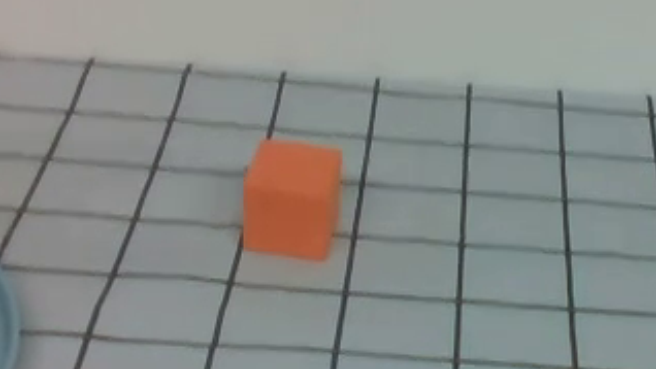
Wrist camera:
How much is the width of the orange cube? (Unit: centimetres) My estimate is 3.8 cm.
